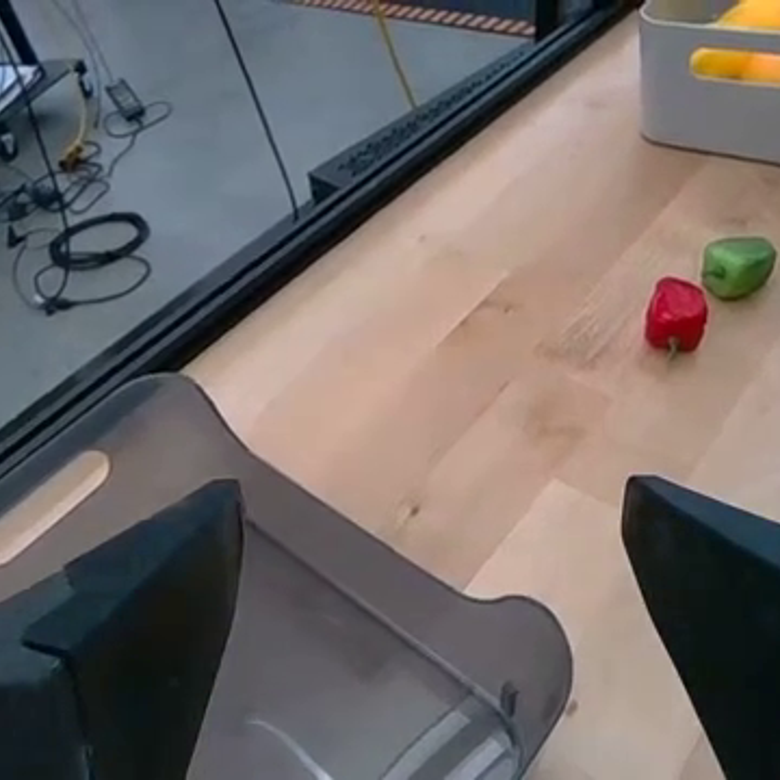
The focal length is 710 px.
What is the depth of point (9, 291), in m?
2.050
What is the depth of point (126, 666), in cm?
7.1
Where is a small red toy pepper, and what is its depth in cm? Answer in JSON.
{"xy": [674, 317], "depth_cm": 33.8}
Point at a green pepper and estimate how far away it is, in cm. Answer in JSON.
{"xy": [737, 258], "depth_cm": 35.7}
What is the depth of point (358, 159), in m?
1.096
